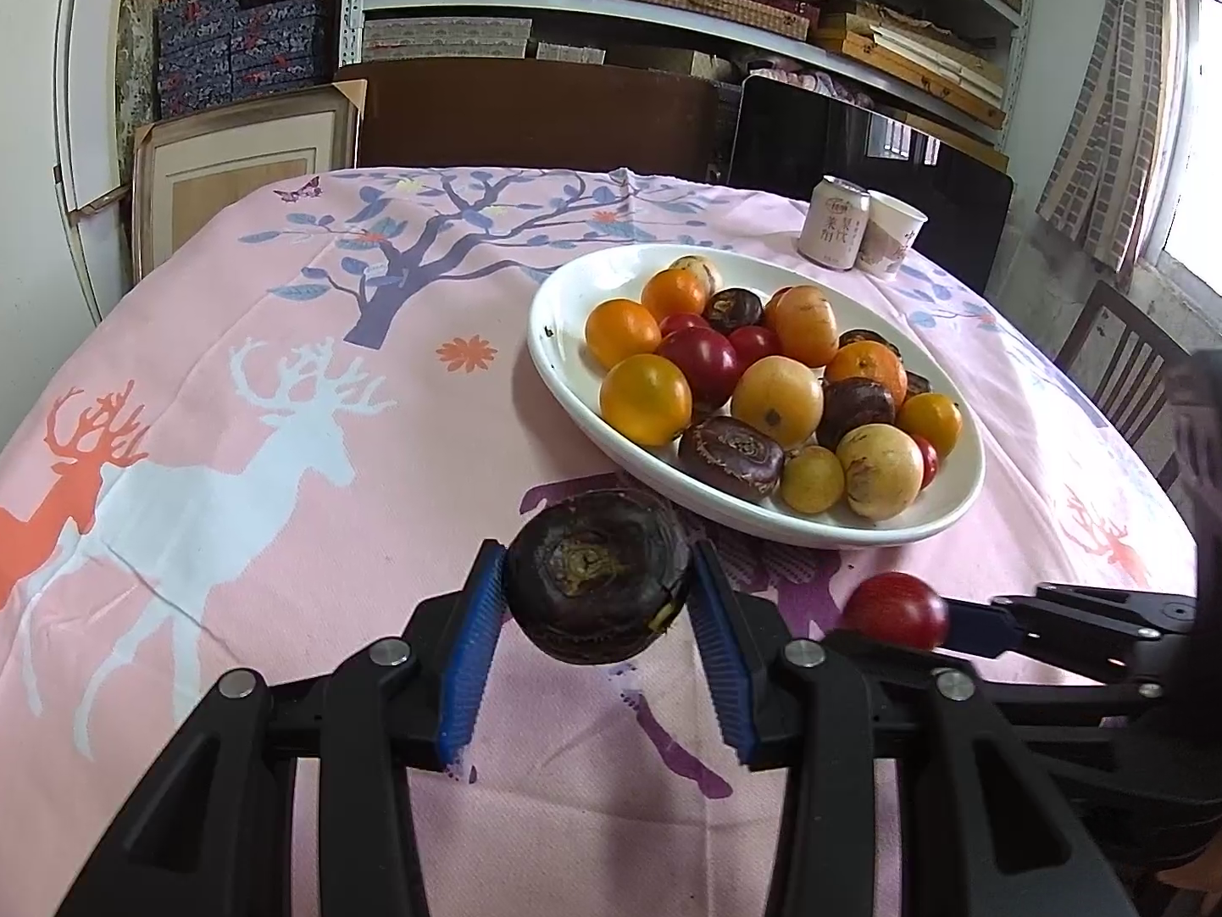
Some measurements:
- To focus on the dark fruit at (595, 573) instead of the paper cup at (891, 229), should a photographer set the lens farther or nearer?
- Nearer
- If the paper cup were slid straight up to the top edge of the photo, would it still be in the left half?
- No
- In the camera view, does sliding the dark fruit at (595, 573) toward the paper cup mean moving it right or left?
- Right
